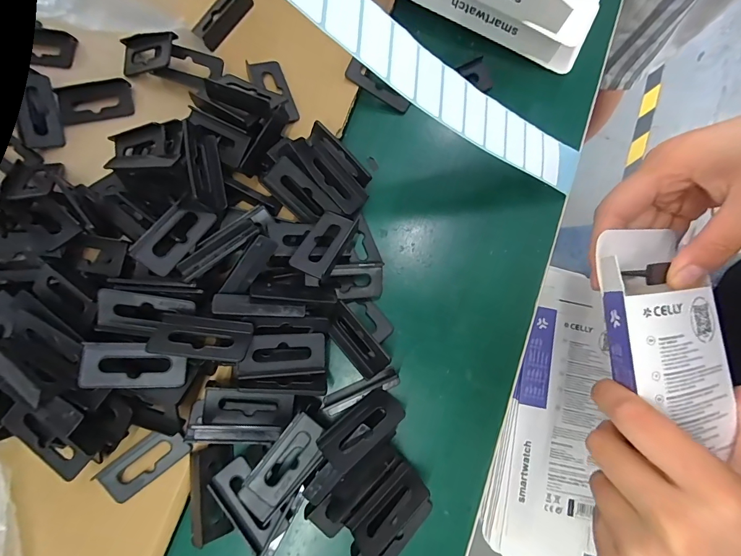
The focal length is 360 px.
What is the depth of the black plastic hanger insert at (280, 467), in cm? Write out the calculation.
Endpoints: (319, 425), (250, 511)
Real size ≈ 6.0 cm
Size in the image = sqrt((319 - 250)^2 + (511 - 425)^2) = 110 px
Depth = focal length * real size / size in the image = 360 * 6.0 / 110 = 19.6 cm
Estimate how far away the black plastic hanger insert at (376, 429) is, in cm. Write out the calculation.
Endpoints: (325, 458), (399, 400)
Real size ≈ 5.2 cm
Size in the image = sqrt((399 - 325)^2 + (458 - 400)^2) = 94 px
Depth = focal length * real size / size in the image = 360 * 5.2 / 94 = 19.9 cm
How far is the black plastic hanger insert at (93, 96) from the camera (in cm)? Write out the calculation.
Endpoints: (59, 108), (132, 95)
Real size ≈ 5.0 cm
Size in the image = sqrt((132 - 59)^2 + (108 - 95)^2) = 74 px
Depth = focal length * real size / size in the image = 360 * 5.0 / 74 = 24.3 cm
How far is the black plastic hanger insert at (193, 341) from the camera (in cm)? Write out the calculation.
Endpoints: (151, 334), (249, 347)
Real size ≈ 5.0 cm
Size in the image = sqrt((249 - 151)^2 + (347 - 334)^2) = 99 px
Depth = focal length * real size / size in the image = 360 * 5.0 / 99 = 18.2 cm
